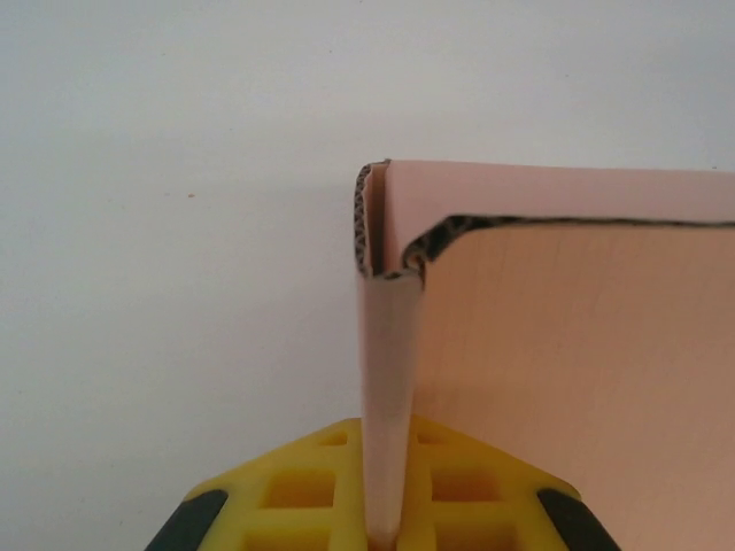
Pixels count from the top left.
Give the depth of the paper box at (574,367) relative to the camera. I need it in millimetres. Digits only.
116
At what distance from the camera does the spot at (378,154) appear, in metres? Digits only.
0.255
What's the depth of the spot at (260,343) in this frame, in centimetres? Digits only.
19.5
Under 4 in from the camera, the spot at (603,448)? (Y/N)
N
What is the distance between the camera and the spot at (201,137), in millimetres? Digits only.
250
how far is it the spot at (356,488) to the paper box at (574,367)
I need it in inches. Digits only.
3.0
